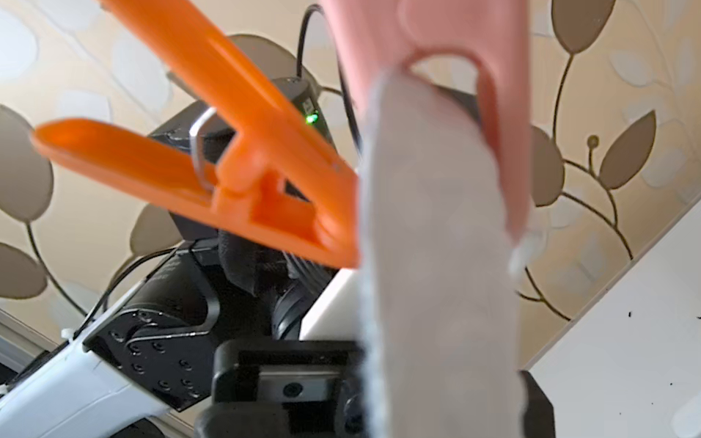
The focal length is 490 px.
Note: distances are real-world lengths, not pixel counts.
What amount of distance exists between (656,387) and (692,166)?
339mm

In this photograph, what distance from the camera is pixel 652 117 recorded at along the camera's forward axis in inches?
23.64

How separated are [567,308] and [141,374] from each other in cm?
58.6

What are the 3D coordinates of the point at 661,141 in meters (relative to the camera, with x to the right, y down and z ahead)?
(0.421, -0.102, 0.607)

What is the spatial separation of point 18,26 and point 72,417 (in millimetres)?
450

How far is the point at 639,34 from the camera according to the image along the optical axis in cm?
57.9

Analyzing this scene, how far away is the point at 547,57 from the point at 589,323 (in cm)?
31.8

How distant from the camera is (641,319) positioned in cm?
50.4

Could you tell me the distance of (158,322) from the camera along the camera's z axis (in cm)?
26.6

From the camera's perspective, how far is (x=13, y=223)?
69.9 cm

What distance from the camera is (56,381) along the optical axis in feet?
1.067

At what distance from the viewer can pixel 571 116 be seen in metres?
0.610

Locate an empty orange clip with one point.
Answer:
[224,172]

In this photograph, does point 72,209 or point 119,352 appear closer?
point 119,352

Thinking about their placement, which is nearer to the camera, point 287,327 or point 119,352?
point 287,327

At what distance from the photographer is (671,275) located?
51.0 centimetres

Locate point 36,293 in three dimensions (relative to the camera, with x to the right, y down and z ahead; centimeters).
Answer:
(-37.4, 9.3, 72.3)

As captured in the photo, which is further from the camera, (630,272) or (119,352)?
(630,272)

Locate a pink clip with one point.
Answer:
(430,1)
